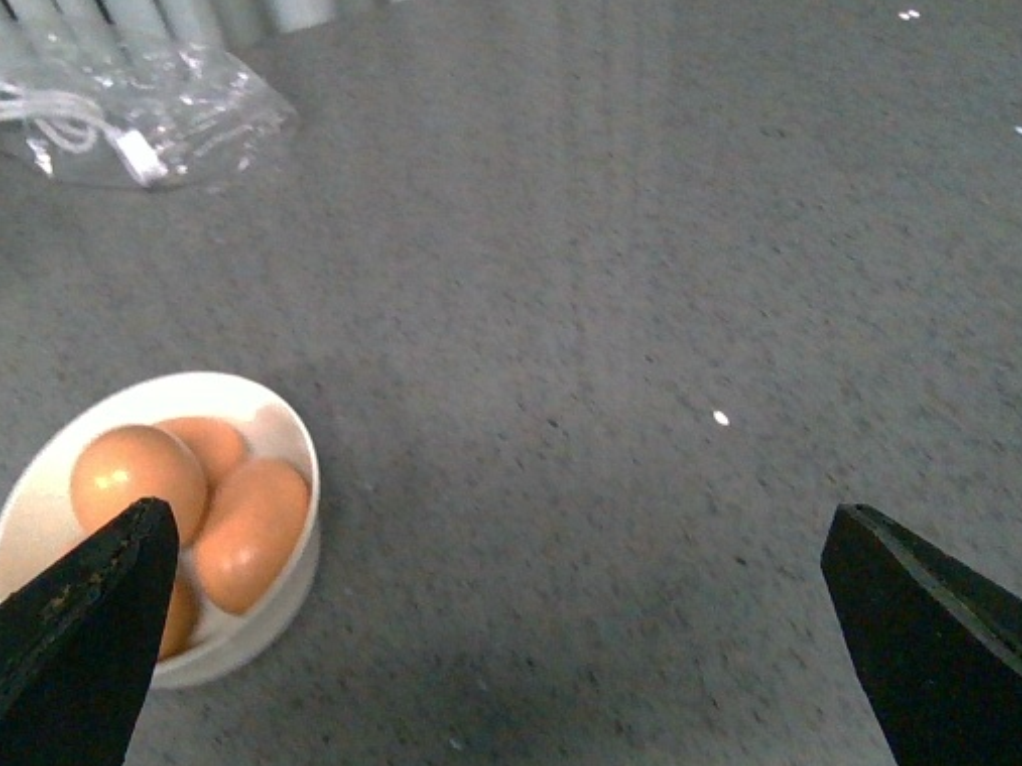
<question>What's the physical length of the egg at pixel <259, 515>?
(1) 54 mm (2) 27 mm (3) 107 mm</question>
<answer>(1)</answer>
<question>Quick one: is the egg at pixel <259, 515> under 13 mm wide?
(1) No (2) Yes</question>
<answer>(1)</answer>
